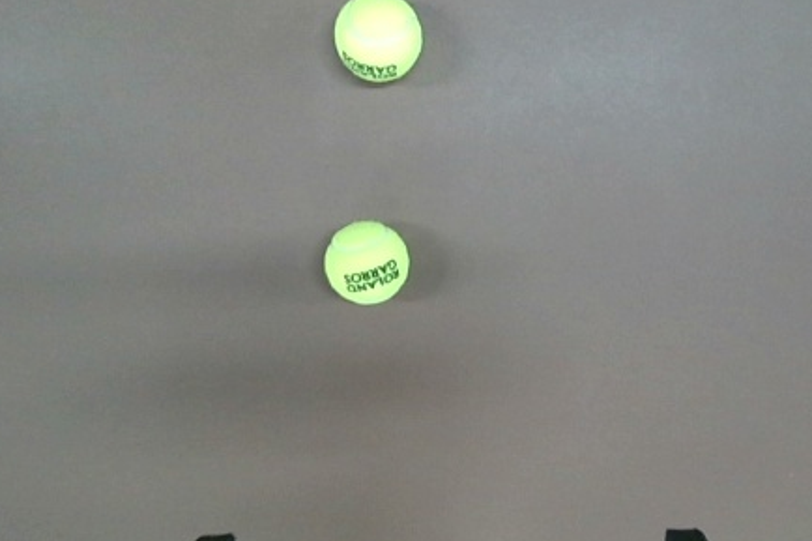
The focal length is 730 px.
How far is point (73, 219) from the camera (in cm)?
60.9
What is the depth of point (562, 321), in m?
0.639
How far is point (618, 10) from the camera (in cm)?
59.3
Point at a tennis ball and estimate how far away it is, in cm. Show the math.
Pixel: (377, 29)
Endpoints: (335, 36), (421, 36)
Span in the image = 421 - 335 = 86 px
Physical span ≈ 6.4 cm
Depth = focal length × physical span / span in the image = 730 × 6.4 / 86 = 54.3 cm
